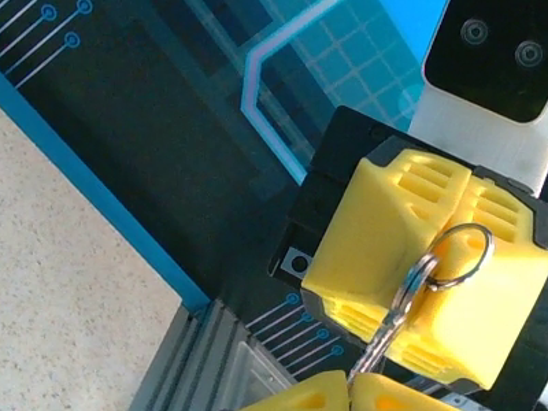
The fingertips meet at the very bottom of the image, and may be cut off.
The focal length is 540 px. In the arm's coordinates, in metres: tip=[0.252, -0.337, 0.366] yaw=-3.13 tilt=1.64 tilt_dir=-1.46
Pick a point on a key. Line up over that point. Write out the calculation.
Key: at (385, 324)
Where the gripper would land: below the picture
Gap right in the picture ≈ -0.005 m
Gap up in the picture ≈ 0.010 m
Picture right, in the arm's axes = (cos(yaw), sin(yaw)) = (cos(-3.13), sin(-3.13)) = (-1.000, -0.012)
Picture up, in the arm's axes = (-sin(yaw), cos(yaw)) = (0.012, -1.000)
Move = gap right × picture right + gap up × picture up = -0.005 × (-1.000, -0.012) + 0.010 × (0.012, -1.000) = (0.005, -0.010) m
Goal = tip + move = (0.252, -0.337) + (0.005, -0.010) = (0.257, -0.347) m
Length of the move = √(0.005² + (-0.010)²) = 0.011 m
Lined up before moving (within 0.02 m)? 0.011 < 0.02, so yes
